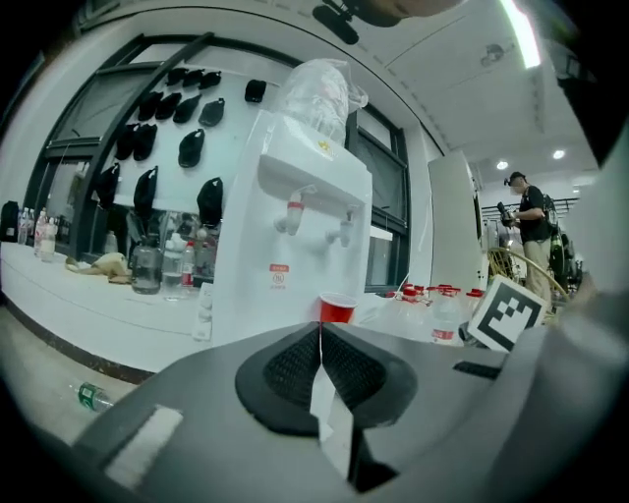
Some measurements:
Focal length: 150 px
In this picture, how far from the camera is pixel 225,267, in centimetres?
16.9 centimetres from the camera.
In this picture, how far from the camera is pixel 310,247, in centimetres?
27.5 centimetres from the camera.
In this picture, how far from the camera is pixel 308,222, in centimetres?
27.3 centimetres from the camera.
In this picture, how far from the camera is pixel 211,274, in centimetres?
79.8 centimetres from the camera.
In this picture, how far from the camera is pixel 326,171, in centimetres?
25.2 centimetres from the camera.
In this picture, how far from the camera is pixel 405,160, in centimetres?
155.8 centimetres from the camera.
